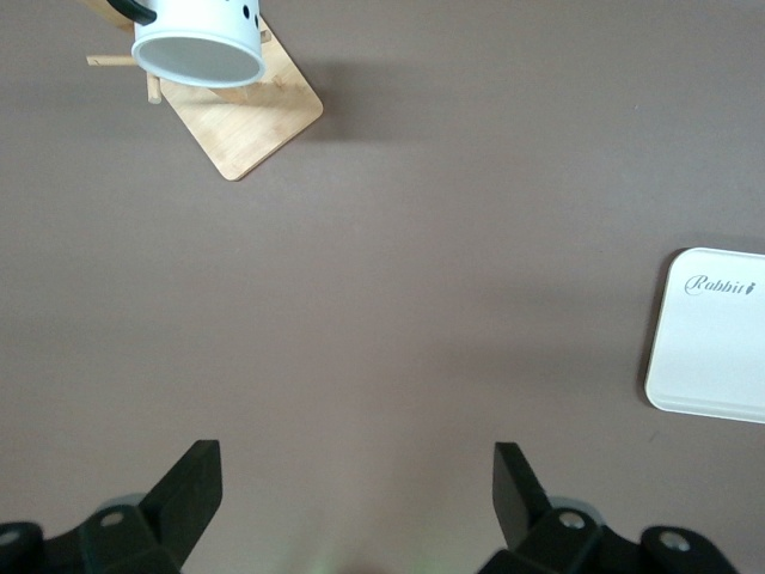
**Guess how far the cup is from the lens. Measure in centimetres. Number only.**
32.7

**Which way is the cup from the gripper, left or right?**
left

**How far up or down in the gripper frame must the TCP shift to be aligned with the cup in centimetres? Number only. Positive means up.**
22.5

